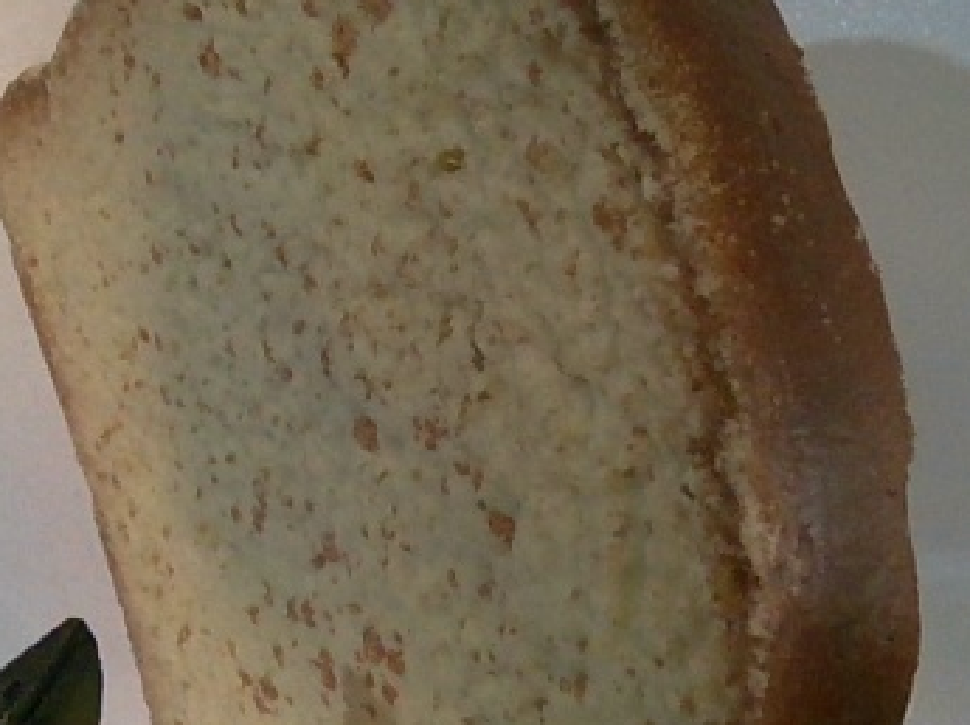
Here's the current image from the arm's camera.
[INFO] TCP delta to the bread at (470, 347): left 0.8 centimeters / up 3.0 centimeters / forward 0.4 centimeters
